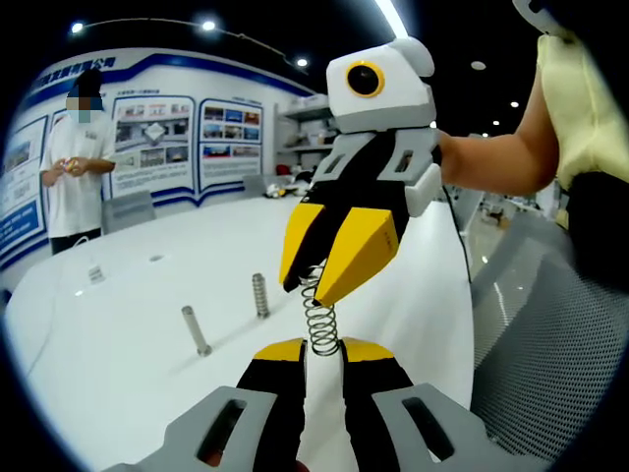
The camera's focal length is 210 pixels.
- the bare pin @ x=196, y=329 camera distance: 163 mm.
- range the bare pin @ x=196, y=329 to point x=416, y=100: 260 mm.
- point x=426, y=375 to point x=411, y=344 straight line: 46 mm.
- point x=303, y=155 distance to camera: 3103 mm.
